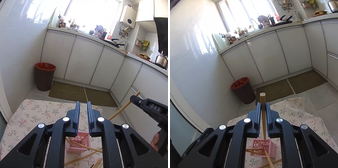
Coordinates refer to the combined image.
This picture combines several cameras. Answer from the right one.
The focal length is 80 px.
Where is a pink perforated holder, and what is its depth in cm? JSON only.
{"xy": [272, 147], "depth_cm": 23.8}
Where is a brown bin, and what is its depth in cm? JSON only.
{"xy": [244, 90], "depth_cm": 92.3}
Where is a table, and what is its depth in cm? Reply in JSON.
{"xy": [301, 113], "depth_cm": 37.3}
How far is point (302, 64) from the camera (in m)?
1.038
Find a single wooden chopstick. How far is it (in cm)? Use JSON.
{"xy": [263, 103], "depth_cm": 11.1}
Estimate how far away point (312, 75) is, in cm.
100.0
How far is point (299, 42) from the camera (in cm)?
86.6
